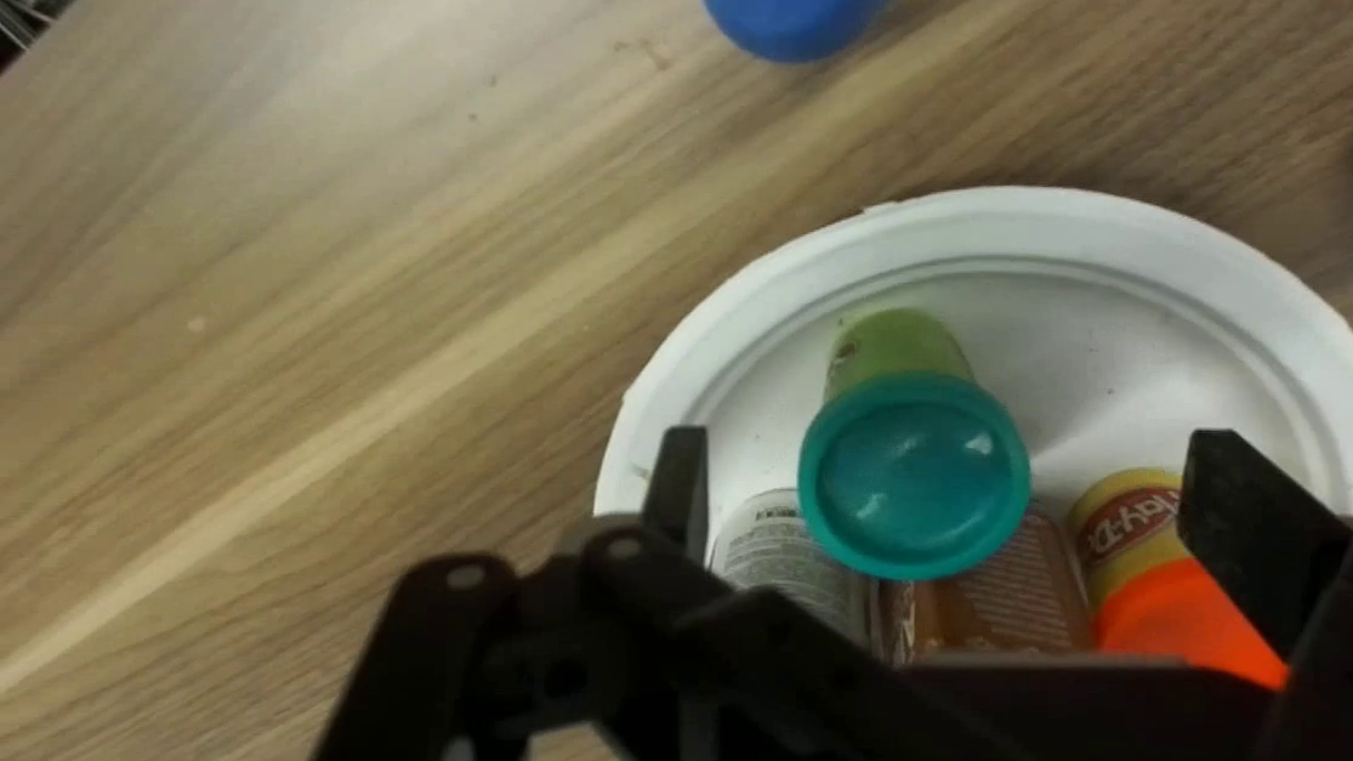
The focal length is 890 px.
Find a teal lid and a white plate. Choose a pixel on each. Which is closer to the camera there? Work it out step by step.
Teal lid: at (914, 463), depth ≈ 19.4 cm
White plate: at (1141, 333), depth ≈ 23.0 cm
Compare the depths: 19.4 < 23.0
Closer: teal lid
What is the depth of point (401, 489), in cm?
26.9
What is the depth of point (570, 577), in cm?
11.4
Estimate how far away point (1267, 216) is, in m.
0.22
